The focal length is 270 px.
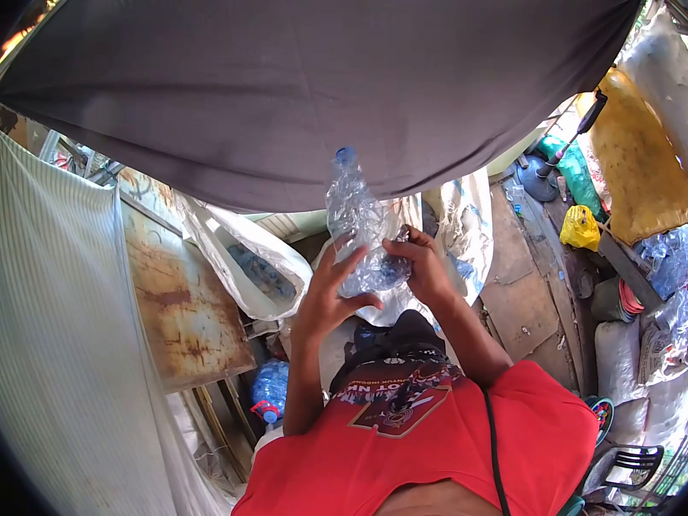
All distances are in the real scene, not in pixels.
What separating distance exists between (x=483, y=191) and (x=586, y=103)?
1082mm

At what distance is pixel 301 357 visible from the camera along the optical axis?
14.65 inches

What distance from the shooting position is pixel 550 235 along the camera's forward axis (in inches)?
57.84

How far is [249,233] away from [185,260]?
35.6cm

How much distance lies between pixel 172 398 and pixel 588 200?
107.97 inches

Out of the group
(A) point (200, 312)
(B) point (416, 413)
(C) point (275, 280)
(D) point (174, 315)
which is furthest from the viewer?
(C) point (275, 280)

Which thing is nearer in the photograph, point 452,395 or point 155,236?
point 452,395

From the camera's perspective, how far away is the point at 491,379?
37.0 cm

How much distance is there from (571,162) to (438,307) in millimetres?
2013

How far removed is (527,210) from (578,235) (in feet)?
1.471

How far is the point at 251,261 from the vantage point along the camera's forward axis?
4.119ft

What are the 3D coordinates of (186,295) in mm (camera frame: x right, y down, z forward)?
(-635, 159, 925)

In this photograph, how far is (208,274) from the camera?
1178 millimetres

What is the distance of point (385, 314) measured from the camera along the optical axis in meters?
1.328

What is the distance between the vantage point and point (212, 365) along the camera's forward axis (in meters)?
0.882

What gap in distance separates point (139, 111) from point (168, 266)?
0.636 meters

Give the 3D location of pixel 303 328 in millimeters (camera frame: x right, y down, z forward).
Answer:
(-57, 100, 364)

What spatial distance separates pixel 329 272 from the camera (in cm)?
35.7

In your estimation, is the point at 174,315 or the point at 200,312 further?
the point at 200,312

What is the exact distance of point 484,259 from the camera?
4.056 ft

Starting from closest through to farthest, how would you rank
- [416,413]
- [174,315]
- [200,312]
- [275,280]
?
1. [416,413]
2. [174,315]
3. [200,312]
4. [275,280]

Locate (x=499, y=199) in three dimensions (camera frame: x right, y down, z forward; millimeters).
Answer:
(1032, -375, 1506)
